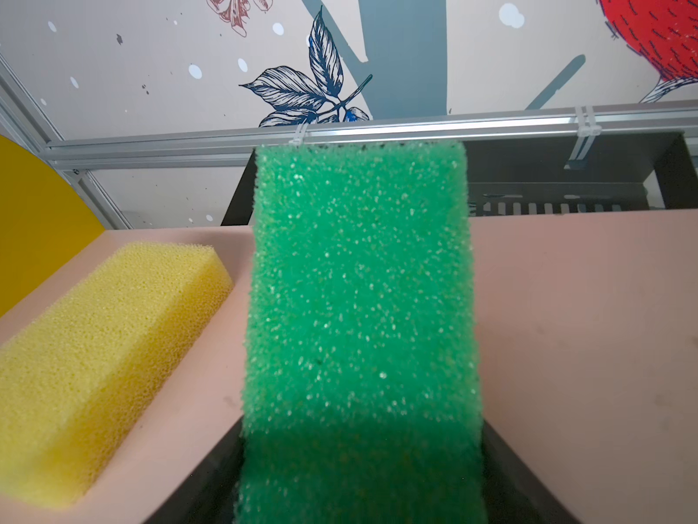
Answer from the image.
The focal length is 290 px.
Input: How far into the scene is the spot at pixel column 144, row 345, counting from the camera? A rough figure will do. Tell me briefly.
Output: The spot at pixel column 144, row 345 is at a depth of 5 in.
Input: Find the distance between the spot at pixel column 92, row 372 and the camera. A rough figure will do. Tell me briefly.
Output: The spot at pixel column 92, row 372 sits 5 in from the camera.
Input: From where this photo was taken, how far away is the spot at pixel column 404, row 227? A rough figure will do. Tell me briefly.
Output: The range from the camera to the spot at pixel column 404, row 227 is 3 in.
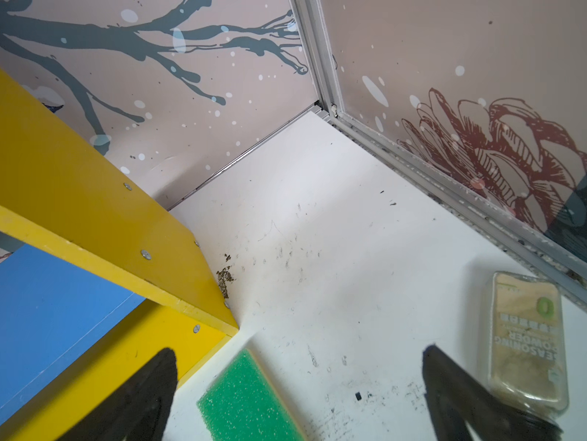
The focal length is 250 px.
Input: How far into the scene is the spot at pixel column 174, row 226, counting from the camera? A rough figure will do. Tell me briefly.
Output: The spot at pixel column 174, row 226 is at a depth of 14 in.
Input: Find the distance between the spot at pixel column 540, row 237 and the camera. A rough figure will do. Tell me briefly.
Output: The spot at pixel column 540, row 237 sits 11 in from the camera.
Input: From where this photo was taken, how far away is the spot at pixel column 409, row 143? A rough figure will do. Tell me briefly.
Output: The range from the camera to the spot at pixel column 409, row 143 is 16 in.
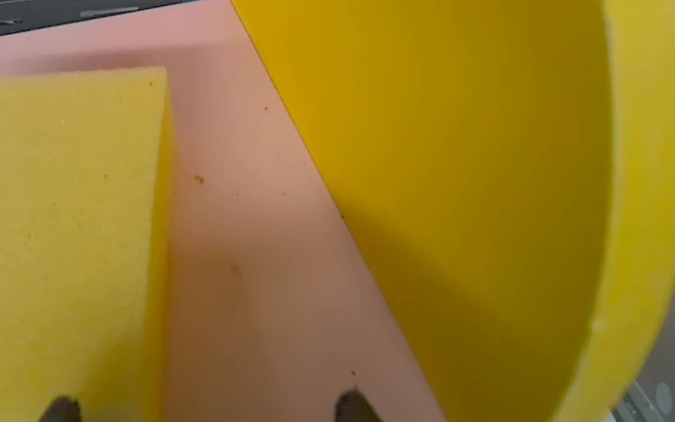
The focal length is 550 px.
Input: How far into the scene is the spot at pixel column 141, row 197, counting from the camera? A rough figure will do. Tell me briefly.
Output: The spot at pixel column 141, row 197 is at a depth of 5 in.
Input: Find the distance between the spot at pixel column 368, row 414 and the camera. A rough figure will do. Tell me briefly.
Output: The spot at pixel column 368, row 414 sits 4 in from the camera.
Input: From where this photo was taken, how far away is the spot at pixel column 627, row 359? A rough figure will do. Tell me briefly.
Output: The range from the camera to the spot at pixel column 627, row 359 is 4 in.
